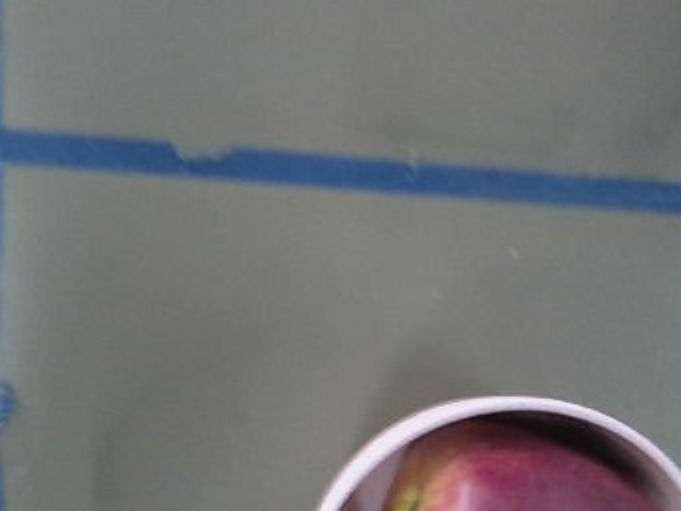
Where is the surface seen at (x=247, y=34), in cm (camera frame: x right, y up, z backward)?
(-2.7, 6.4, -27.5)

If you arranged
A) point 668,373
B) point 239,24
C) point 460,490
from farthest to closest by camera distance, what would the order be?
point 668,373 → point 239,24 → point 460,490

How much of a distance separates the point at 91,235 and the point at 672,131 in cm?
18.1

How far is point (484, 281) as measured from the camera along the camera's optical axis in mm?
290

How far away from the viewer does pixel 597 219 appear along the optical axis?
0.292 meters

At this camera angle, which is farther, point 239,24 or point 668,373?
point 668,373

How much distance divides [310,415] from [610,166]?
0.399ft

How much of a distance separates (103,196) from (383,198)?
8.3 centimetres

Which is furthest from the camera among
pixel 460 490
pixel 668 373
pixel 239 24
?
pixel 668 373

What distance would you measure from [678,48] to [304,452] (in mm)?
171

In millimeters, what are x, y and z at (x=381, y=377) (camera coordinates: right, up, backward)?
(13, -38, -288)

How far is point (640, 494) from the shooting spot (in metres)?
0.249

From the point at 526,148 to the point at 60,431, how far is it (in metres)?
0.166

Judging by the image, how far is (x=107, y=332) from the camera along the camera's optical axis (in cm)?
27.6

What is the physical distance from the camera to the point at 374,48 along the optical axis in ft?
0.919

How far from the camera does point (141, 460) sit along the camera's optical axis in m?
0.280

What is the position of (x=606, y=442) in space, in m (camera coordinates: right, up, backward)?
(0.074, -0.052, -0.254)

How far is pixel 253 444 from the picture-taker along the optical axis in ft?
0.933

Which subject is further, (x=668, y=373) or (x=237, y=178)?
(x=668, y=373)

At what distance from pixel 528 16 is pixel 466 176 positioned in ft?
0.167

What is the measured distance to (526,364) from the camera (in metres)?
0.293

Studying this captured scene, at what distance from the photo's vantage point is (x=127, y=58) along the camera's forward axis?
272 millimetres

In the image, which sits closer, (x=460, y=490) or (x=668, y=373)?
(x=460, y=490)
